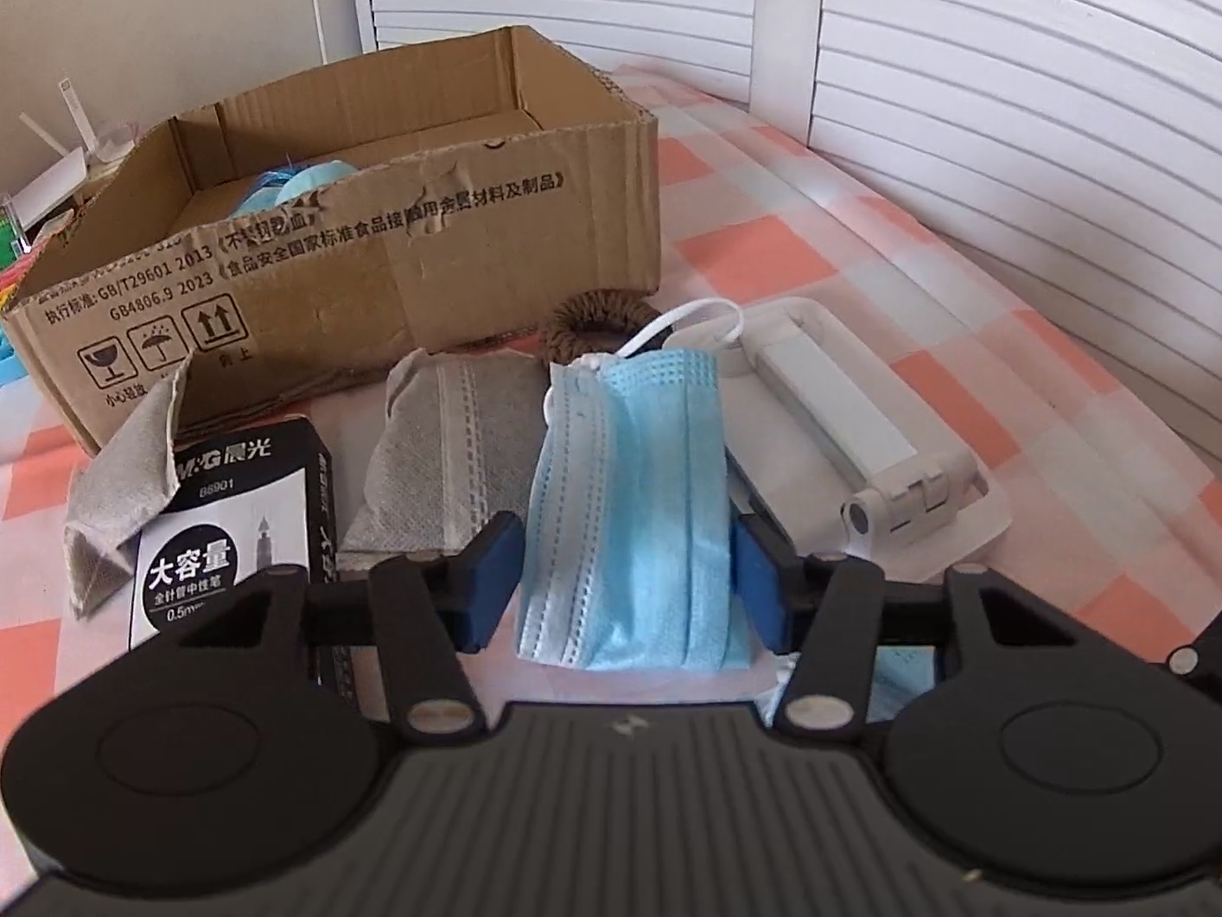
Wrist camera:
In terms of the image's left and right, which way does the cardboard box at 255,497 go to reach the blue face mask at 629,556? Right.
Suppose the fingers open to 1 inch. Is the blue face mask narrow enough to slip between them? Write 1 for yes and 0 for no. 0
